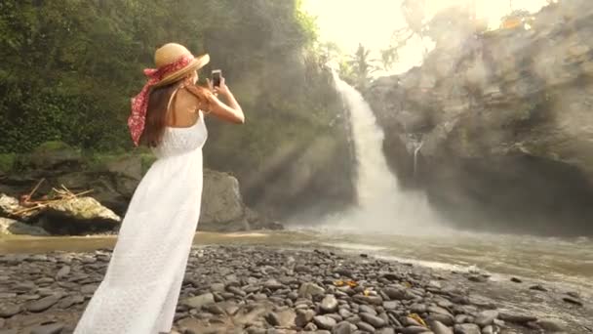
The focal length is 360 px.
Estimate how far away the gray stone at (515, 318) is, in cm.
355.7
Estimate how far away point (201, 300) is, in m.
3.629
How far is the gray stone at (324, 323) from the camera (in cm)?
323.0
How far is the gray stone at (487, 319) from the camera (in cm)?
345.9
